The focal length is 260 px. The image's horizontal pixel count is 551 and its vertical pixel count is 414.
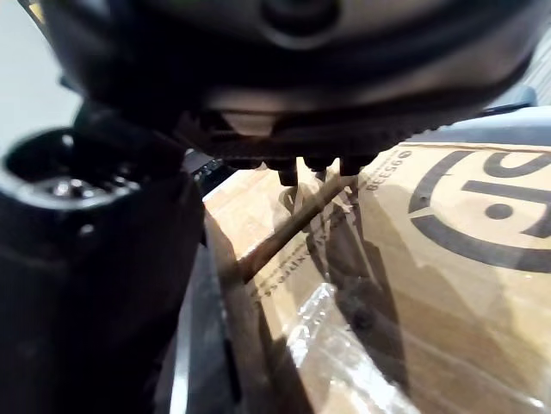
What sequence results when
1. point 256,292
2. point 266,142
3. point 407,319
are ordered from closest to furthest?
point 266,142
point 407,319
point 256,292

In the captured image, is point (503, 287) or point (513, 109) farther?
point (513, 109)

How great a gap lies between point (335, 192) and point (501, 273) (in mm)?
89

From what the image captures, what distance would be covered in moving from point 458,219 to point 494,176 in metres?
0.032

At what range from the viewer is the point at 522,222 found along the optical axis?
100 millimetres

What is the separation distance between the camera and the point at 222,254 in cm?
11.7

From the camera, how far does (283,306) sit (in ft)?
0.384

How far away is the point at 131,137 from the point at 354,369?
0.093 metres

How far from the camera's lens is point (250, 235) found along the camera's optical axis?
154 millimetres

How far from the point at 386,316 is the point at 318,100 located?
0.080 m

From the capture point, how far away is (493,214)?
0.108m

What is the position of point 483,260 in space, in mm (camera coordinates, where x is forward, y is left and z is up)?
(96, -74, -17)

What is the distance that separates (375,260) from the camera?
115mm

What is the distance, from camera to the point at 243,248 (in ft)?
0.480

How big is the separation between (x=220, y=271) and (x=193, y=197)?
1.79 inches

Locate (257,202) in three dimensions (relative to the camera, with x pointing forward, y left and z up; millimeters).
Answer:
(178, 17, 7)

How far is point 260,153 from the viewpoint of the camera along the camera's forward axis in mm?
69

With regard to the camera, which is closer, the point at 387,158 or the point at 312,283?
the point at 312,283

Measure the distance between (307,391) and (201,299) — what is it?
4.7 cm

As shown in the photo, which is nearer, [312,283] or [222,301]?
[222,301]

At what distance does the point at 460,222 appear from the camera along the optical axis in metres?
0.112

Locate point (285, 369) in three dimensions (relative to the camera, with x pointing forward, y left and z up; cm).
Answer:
(9.6, -0.1, -5.8)

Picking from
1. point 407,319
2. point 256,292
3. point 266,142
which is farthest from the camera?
point 256,292
